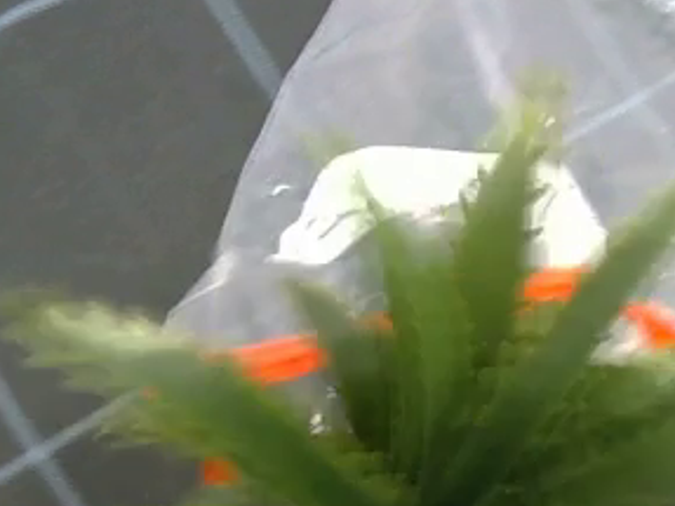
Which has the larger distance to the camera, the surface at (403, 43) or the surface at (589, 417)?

surface at (403, 43)

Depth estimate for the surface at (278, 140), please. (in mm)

283

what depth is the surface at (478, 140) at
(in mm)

292

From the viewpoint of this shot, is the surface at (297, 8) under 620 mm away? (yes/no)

yes

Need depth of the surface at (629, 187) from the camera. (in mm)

295

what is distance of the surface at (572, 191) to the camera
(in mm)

291

